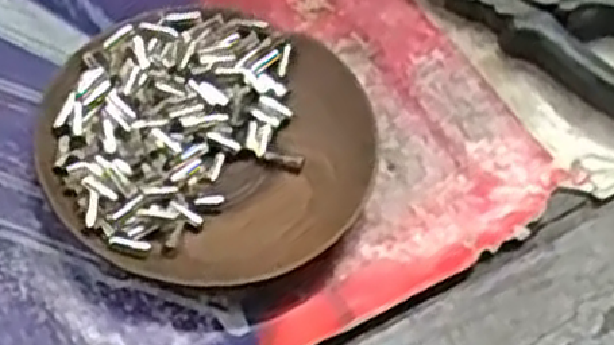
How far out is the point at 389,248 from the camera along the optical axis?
0.37 meters

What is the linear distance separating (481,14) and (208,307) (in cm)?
16.5

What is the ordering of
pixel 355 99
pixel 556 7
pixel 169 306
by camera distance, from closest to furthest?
pixel 169 306, pixel 355 99, pixel 556 7

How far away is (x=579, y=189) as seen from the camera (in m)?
0.39

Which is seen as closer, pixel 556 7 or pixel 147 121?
pixel 147 121

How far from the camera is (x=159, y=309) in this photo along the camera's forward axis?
1.121 feet

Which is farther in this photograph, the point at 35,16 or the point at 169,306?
the point at 35,16

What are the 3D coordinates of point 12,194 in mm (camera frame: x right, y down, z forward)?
(-102, 7, 356)

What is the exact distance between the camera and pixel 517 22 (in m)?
0.42

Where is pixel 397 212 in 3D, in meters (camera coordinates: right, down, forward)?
(0.031, 0.014, 0.375)

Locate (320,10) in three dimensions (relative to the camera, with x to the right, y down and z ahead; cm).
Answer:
(0.5, -6.3, 42.0)

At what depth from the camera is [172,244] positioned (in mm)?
345

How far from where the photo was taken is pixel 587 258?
0.38m

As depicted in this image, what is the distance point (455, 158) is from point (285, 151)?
0.207ft

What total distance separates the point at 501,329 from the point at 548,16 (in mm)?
131

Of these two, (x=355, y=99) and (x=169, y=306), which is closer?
(x=169, y=306)

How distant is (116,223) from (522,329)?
141mm

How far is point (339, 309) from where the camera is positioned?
34.8 cm

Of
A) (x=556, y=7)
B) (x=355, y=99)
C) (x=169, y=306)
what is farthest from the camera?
(x=556, y=7)

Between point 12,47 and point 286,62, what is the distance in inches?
4.07

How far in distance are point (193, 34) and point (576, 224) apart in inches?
6.05

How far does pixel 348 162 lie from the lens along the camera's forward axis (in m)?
0.37

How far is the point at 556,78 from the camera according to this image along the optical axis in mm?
414
